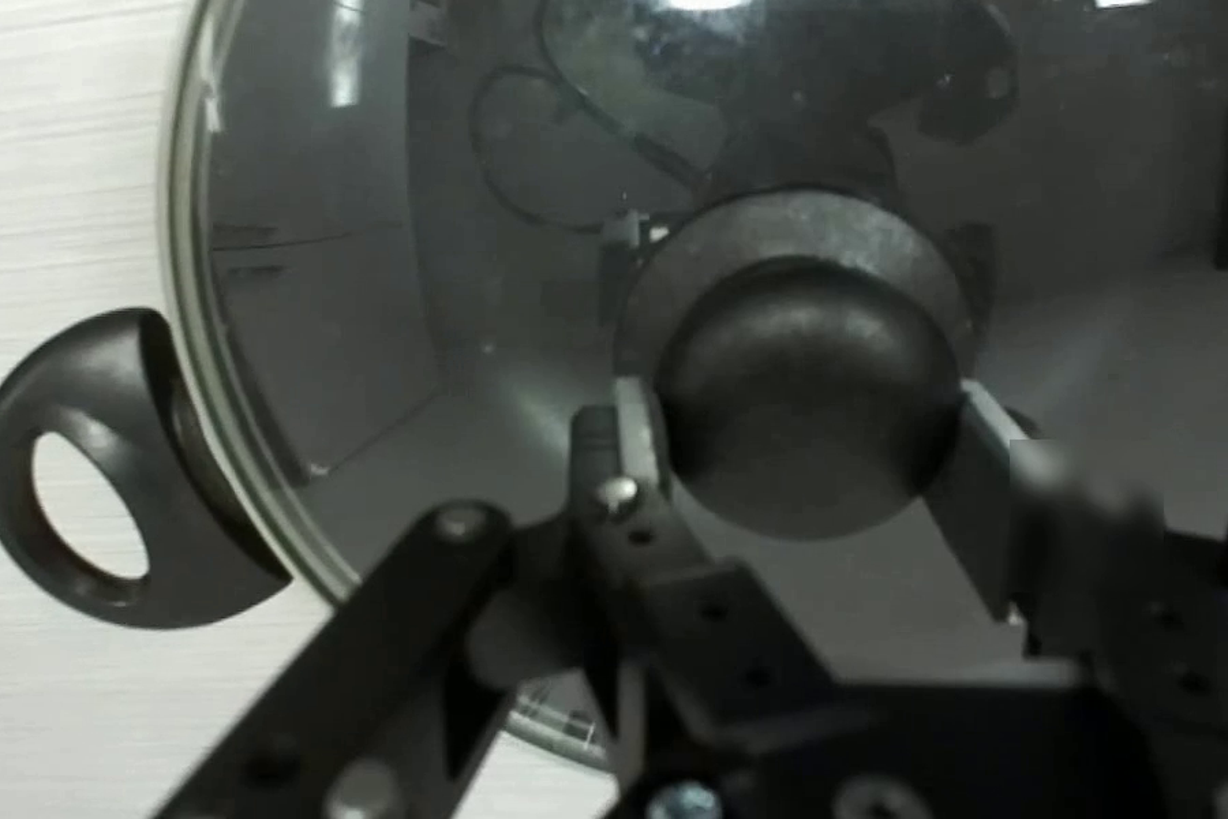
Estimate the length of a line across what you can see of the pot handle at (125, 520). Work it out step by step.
Real size ≈ 8.2 cm
Endpoints: (41, 346), (178, 628)
Size in the image = √((178 - 41)² + (628 - 346)²) = 314 px
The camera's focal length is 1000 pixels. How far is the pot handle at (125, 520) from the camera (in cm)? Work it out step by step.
Distance from the camera = focal length · real size / size in the image = 1000 · 8.2 / 314 = 26.1 cm
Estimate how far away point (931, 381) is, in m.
0.155
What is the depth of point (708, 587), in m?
0.101
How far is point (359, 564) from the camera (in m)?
0.239
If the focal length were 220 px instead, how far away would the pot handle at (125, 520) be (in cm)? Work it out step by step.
Distance from the camera = focal length · real size / size in the image = 220 · 8.2 / 314 = 5.7 cm
